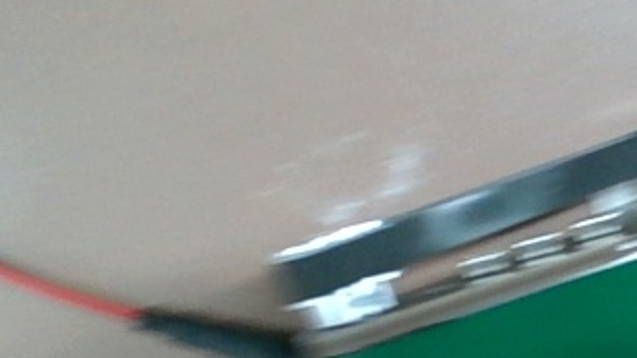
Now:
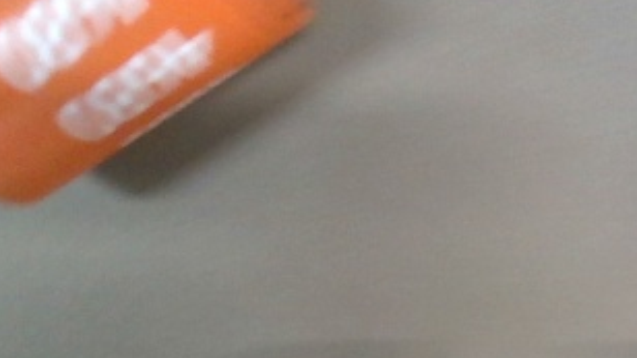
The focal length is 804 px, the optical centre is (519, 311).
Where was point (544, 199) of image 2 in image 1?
out of view
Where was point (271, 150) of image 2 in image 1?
out of view
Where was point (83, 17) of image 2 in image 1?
out of view
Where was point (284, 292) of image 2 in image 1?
out of view
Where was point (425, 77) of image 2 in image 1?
out of view
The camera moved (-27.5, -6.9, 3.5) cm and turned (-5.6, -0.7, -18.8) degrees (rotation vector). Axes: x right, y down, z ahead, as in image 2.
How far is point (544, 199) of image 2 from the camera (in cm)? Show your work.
Match in image 1: out of view, so can't triangulate
Depth: about 20.7 cm
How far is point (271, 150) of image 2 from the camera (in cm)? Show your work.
Match in image 1: out of view, so can't triangulate
Depth: about 20.4 cm
